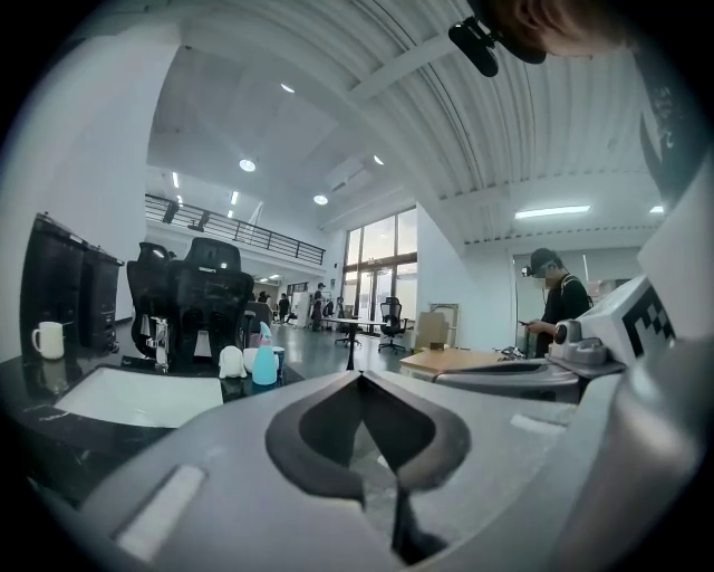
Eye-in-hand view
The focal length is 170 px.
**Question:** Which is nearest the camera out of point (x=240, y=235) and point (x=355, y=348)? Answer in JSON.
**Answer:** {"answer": "point (x=355, y=348)"}

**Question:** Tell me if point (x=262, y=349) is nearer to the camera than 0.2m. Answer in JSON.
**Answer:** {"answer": false}

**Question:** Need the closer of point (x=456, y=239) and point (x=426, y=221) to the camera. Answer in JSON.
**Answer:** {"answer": "point (x=456, y=239)"}

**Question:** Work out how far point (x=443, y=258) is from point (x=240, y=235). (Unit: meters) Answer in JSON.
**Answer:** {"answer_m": 6.28}

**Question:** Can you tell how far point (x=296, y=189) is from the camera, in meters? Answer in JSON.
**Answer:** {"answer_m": 5.51}

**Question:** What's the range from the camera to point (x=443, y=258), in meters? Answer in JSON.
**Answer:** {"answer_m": 3.89}

